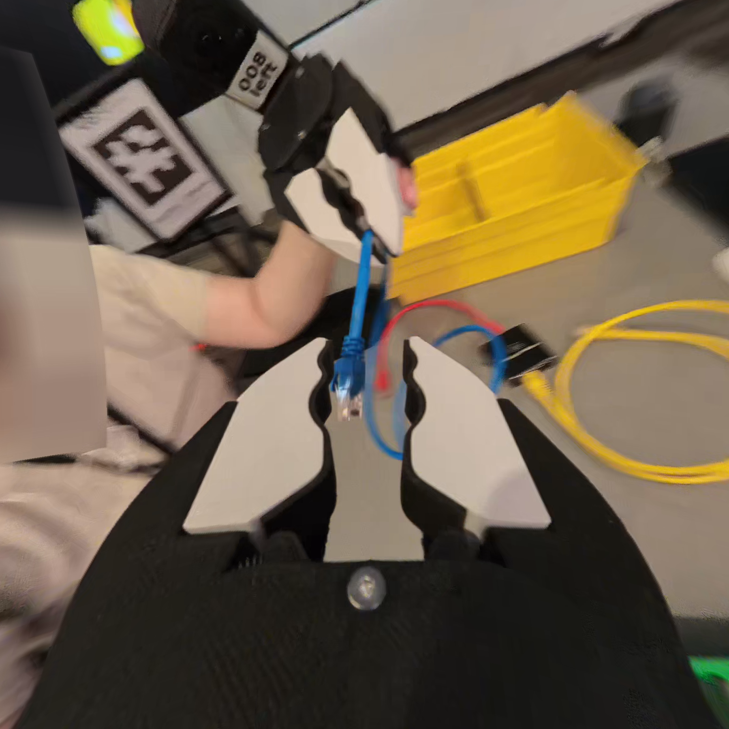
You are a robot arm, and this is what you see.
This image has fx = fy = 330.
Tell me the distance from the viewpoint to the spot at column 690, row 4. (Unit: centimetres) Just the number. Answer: 200
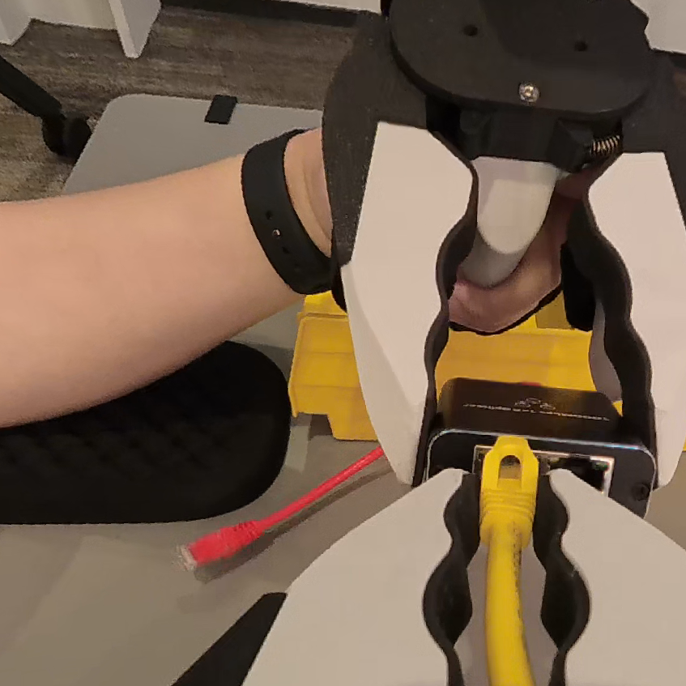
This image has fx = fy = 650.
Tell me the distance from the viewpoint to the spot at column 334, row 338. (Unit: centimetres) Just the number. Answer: 33
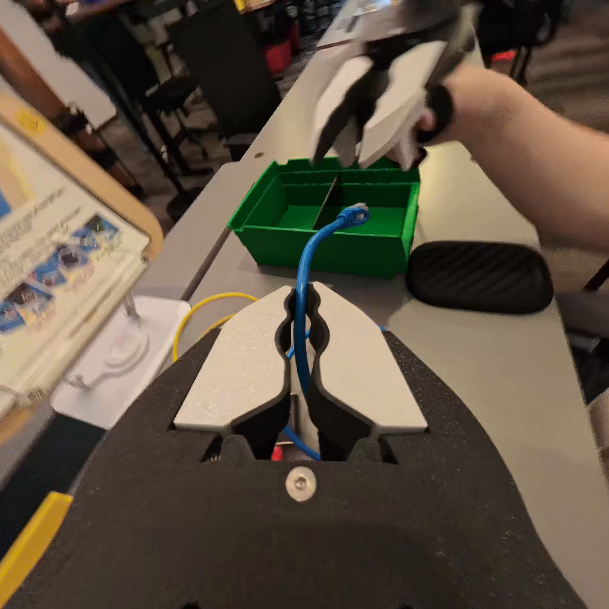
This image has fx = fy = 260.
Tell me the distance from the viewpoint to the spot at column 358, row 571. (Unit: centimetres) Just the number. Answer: 4
